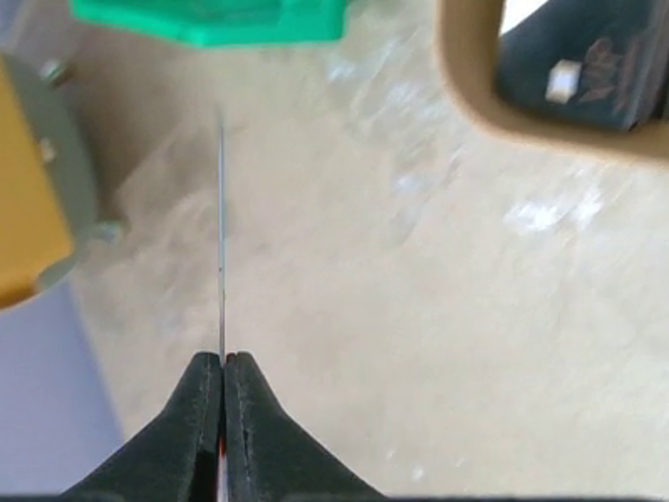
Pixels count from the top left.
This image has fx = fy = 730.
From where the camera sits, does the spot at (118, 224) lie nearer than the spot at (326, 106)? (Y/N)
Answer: N
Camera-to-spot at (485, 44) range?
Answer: 29.2 centimetres
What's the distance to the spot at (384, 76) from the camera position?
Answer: 36.9 centimetres
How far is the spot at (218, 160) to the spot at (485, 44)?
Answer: 24.7 centimetres
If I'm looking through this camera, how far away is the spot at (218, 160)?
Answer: 49.7 centimetres
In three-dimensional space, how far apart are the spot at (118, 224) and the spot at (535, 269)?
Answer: 41.1 centimetres
